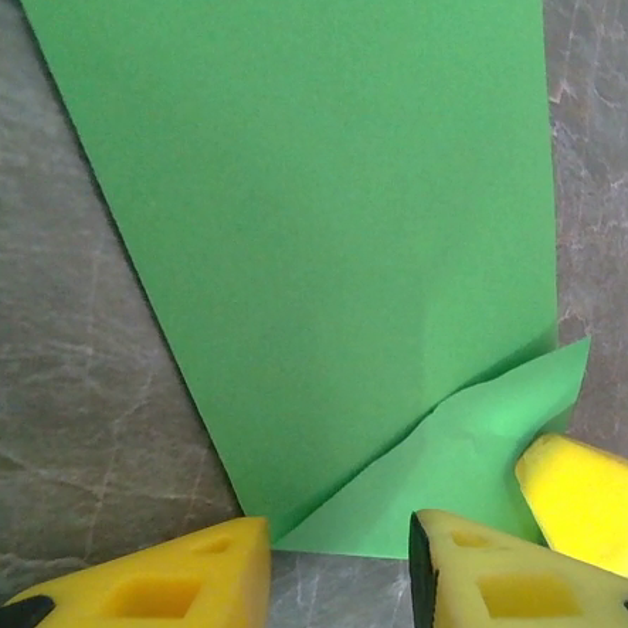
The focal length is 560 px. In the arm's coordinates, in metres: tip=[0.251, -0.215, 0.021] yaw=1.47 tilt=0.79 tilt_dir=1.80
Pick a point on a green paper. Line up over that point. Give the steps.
Green paper: at (325, 170)
Spot straight below the gripper: (295, 514)
Offset right in the image ~ 0.009 m
Offset up in the image ~ 0.061 m
Image right, in the arm's axes = (cos(yaw), sin(yaw)) = (cos(1.47), sin(1.47)) = (0.101, 0.995)
Image up, in the arm's axes = (-sin(yaw), cos(yaw)) = (-0.995, 0.101)
Move = offset right * image right + offset up * image up = 0.009 * (0.101, 0.995) + 0.061 * (-0.995, 0.101) = (-0.060, 0.015) m
New position = tip + move = (0.251, -0.215) + (-0.060, 0.015) = (0.191, -0.200) m
Distance to move = sqrt((-0.060)**2 + 0.015**2) = 0.062 m
Lined up before the move (within 0.02 m)? 0.062 >= 0.02, so no
